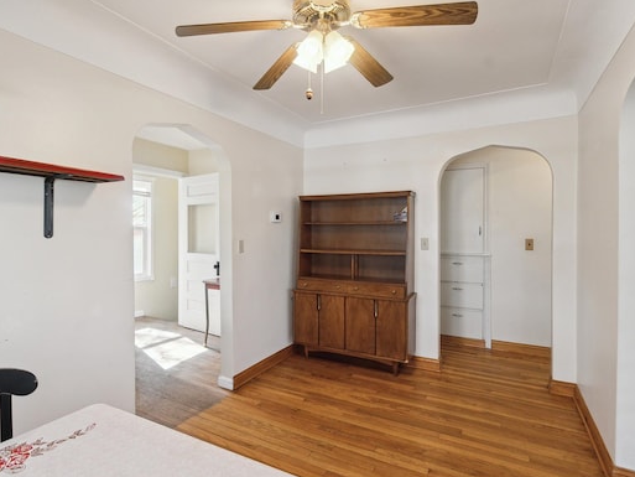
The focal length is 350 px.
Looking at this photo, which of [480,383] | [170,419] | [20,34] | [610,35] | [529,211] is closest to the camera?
[20,34]

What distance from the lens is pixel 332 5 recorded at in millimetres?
1549

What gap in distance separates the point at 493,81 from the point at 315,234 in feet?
7.37

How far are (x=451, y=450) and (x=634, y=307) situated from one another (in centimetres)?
132

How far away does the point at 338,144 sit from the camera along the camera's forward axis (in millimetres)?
3997

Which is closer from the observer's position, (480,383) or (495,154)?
(480,383)

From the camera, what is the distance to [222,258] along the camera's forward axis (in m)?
3.04

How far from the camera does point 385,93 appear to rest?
10.0 ft

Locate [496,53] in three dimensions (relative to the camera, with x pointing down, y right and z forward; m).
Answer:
(-1.23, 1.19, 2.42)

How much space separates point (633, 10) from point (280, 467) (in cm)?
300

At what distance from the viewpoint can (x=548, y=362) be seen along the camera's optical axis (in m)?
3.90

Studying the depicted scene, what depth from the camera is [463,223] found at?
436 centimetres

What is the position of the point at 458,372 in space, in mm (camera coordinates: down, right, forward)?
(1320, 1378, 3568)

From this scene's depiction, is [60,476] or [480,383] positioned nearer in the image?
[60,476]

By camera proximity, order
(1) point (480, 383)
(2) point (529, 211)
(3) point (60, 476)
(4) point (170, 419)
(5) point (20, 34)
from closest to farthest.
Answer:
(3) point (60, 476)
(5) point (20, 34)
(4) point (170, 419)
(1) point (480, 383)
(2) point (529, 211)

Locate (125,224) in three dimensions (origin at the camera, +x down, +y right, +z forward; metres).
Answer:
(-0.08, -1.19, 2.07)

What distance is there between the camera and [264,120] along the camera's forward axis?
3362 millimetres

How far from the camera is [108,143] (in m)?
1.96

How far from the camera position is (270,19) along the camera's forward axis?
6.28ft

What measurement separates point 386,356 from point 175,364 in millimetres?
2132

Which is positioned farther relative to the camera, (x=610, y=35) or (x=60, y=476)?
(x=610, y=35)

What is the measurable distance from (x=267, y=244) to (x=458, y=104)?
7.32 feet

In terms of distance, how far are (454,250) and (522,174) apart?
1126mm
